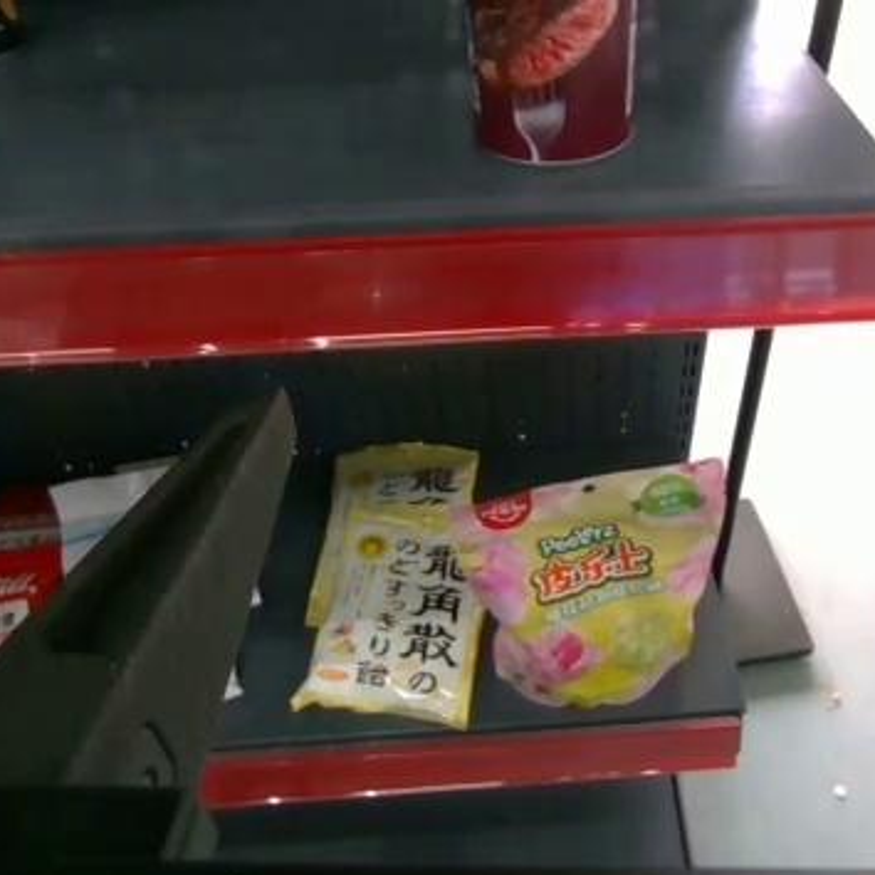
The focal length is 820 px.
Q1. If the image were flipped top-to-bottom, would the yellow sachet at (x=399, y=594) lie to the left or right of the pink-and-green sweet packet at (x=604, y=594)?
A1. left

Q2. Suppose the yellow sachet at (x=399, y=594) is to be moved into the pink-and-green sweet packet at (x=604, y=594)'s column of the photo. Is the needed shift toward the right?
A2. yes

